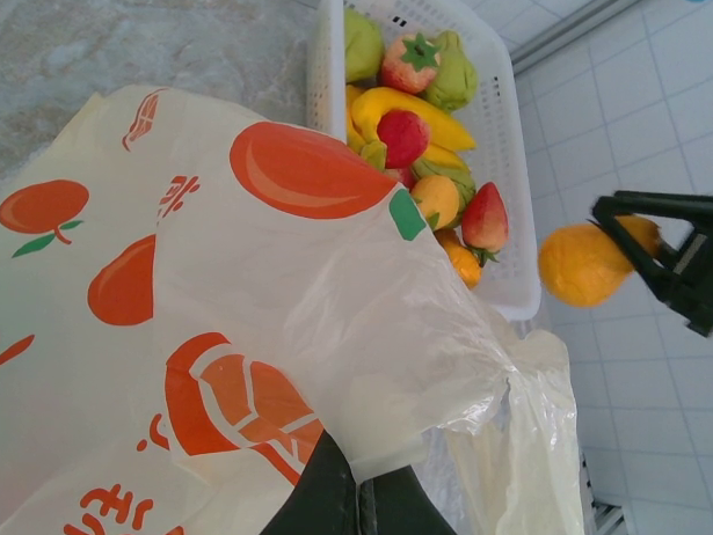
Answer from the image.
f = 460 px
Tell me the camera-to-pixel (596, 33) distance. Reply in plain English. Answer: The camera sees pixel (596, 33) at a depth of 68.8 centimetres.
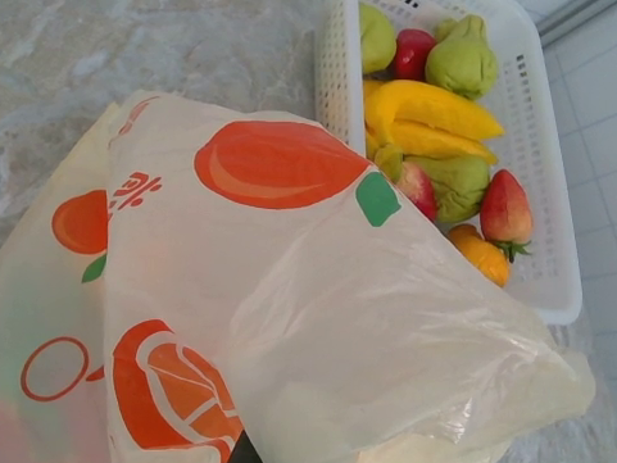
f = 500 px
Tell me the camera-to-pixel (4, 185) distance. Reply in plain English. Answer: The camera sees pixel (4, 185) at a depth of 32.0 centimetres.
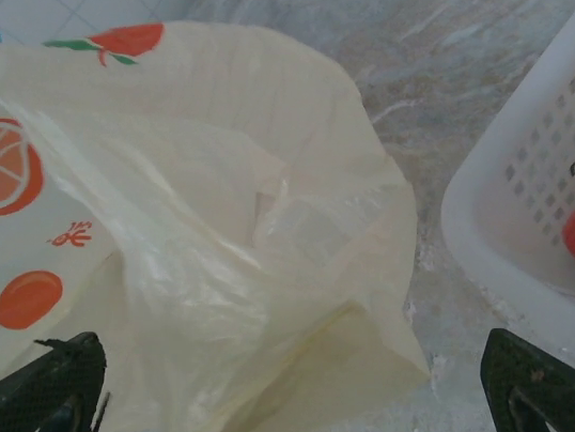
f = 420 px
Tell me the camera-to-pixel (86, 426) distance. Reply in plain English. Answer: The camera sees pixel (86, 426) at a depth of 8.9 centimetres.
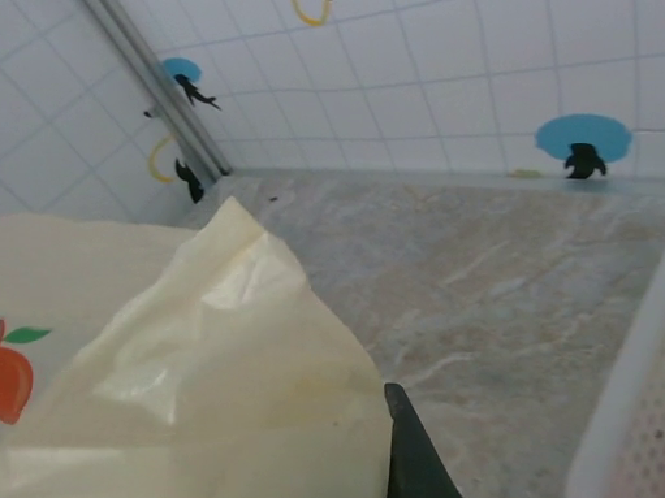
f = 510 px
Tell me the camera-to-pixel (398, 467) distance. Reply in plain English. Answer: The camera sees pixel (398, 467) at a depth of 6.5 centimetres.
